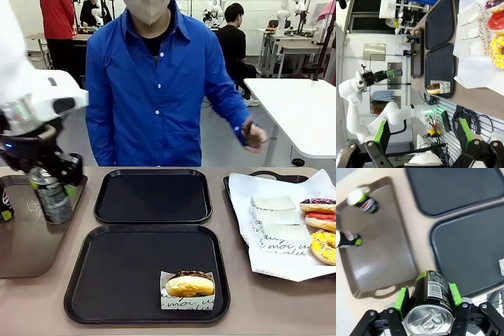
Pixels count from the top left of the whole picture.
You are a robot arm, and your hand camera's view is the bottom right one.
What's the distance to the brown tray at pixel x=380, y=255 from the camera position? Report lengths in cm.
41.8 cm
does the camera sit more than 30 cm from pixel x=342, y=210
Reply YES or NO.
YES
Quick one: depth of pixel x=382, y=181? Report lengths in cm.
39.6 cm
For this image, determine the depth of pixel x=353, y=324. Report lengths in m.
0.479 m
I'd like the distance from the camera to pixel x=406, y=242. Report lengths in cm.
40.1 cm
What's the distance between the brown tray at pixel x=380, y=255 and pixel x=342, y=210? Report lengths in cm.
26.9 cm
